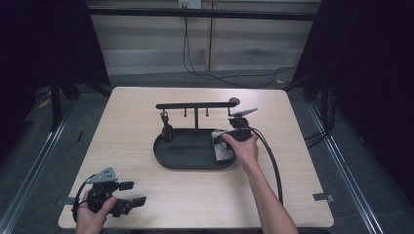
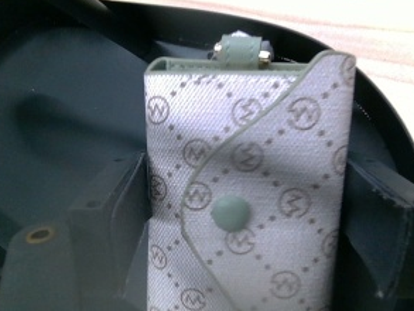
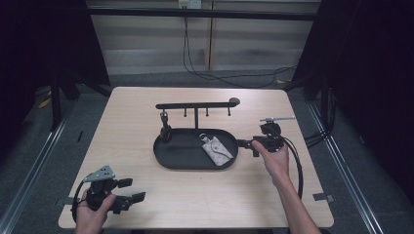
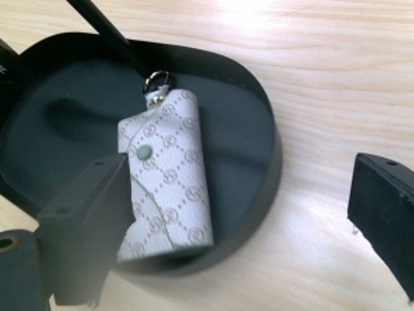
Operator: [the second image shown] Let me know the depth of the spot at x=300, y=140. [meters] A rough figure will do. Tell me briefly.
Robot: Somewhere near 0.08 m.
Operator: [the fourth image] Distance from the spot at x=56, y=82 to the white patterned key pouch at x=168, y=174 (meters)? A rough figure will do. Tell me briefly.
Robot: They're about 0.20 m apart.
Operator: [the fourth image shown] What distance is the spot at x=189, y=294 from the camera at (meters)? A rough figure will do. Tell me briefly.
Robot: 0.18 m or so.
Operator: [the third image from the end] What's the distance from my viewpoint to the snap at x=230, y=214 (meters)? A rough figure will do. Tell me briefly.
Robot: I'd estimate 0.08 m.
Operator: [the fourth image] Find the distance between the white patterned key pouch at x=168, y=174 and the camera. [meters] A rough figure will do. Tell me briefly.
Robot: Approximately 0.19 m.
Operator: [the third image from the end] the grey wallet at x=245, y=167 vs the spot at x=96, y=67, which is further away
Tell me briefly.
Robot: The spot at x=96, y=67, by depth.
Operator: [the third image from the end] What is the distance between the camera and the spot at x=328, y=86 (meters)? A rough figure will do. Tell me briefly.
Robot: Roughly 0.07 m from the viewpoint.
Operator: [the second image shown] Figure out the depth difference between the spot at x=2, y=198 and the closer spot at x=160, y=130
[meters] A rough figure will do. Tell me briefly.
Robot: Roughly 0.12 m farther from the camera.
